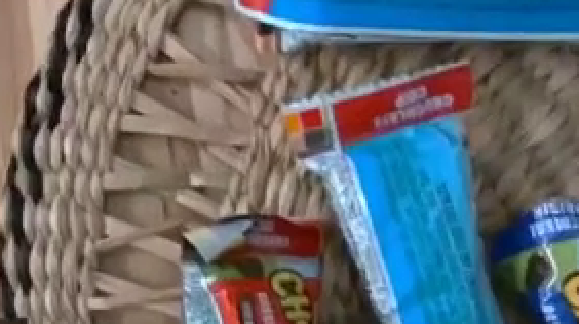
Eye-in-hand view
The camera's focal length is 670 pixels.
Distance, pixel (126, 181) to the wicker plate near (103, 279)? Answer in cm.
Around 2.9 cm, point to point.
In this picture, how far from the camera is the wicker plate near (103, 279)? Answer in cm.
Its depth is about 18.4 cm.
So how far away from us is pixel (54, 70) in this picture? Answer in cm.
19.1 cm or so.
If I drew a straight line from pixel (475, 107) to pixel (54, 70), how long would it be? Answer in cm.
11.6 cm or so.
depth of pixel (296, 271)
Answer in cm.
The depth is 16.2 cm.
